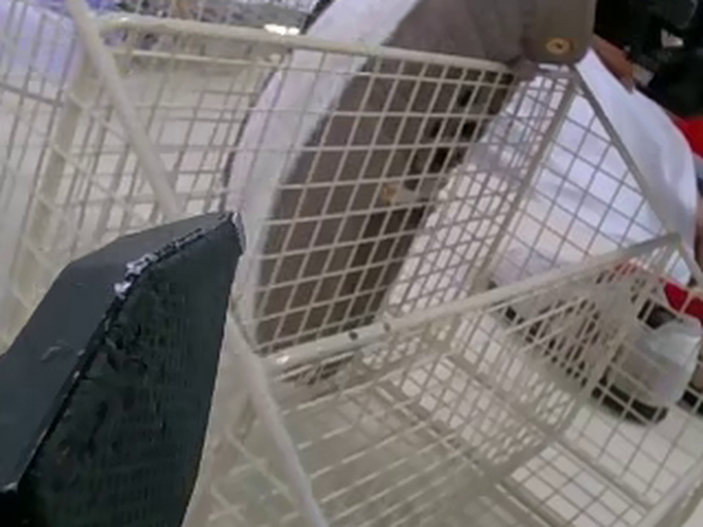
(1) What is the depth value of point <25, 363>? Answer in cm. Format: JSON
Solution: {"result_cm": 6.9}
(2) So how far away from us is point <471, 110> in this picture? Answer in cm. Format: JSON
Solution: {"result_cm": 30.5}
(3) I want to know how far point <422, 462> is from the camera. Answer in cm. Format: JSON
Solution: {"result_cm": 40.8}
